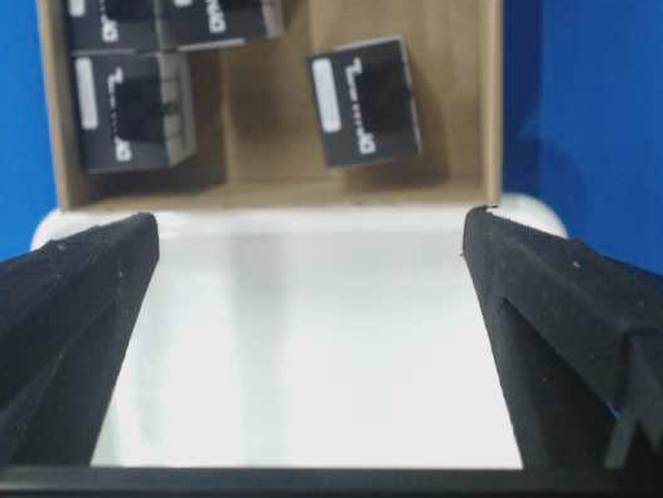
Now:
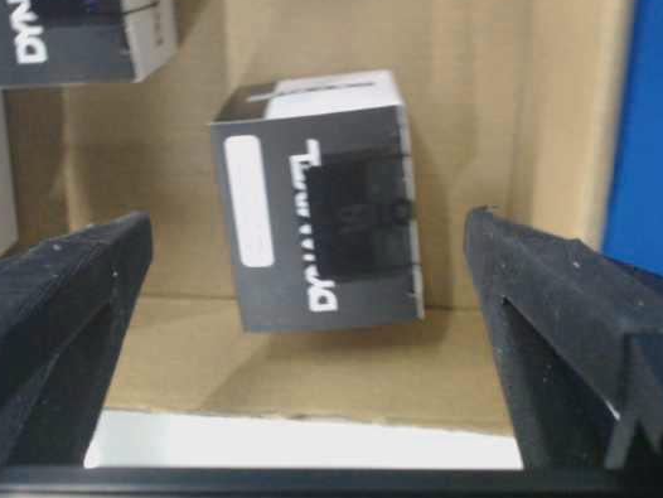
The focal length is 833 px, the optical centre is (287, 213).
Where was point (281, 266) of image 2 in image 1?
[344, 129]
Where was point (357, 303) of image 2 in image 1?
[385, 147]
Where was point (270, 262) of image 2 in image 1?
[338, 127]
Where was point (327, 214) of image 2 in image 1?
[366, 98]
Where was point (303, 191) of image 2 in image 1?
[353, 86]
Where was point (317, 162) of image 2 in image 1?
[360, 70]
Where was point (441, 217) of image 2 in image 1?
[439, 119]
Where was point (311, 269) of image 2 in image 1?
[360, 129]
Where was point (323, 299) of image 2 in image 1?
[367, 145]
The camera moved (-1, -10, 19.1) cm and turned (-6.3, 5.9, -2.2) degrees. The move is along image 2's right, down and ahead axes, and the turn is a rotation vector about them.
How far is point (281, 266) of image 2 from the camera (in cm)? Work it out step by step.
Same point in image 1: (344, 129)
Lens distortion: small
Without the rotation = (344, 129) rotated by (6.3, -5.9, 2.2) degrees = (263, 36)
Shift in y = 36 - 266 = -230 px
Pixels from centre = 36 - 213 = -177 px
Depth = (focal length × move down - pixels from centre × move ahead) / shift = (833 × (-10) - (-177) × 19.1) / (-230) = (-8330 - (-3380.7)) / (-230) = -4949.3 / (-230) = 21.5 cm
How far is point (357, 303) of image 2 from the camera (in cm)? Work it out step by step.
Same point in image 1: (385, 147)
Lens distortion: small
Without the rotation = (385, 147) rotated by (6.3, -5.9, 2.2) degrees = (304, 57)
Shift in y = 57 - 303 = -246 px
Pixels from centre = 57 - 213 = -156 px
Depth = (focal length × move down - pixels from centre × move ahead) / shift = (833 × (-10) - (-156) × 19.1) / (-246) = (-8330 - (-2979.6)) / (-246) = -5350.4 / (-246) = 21.7 cm
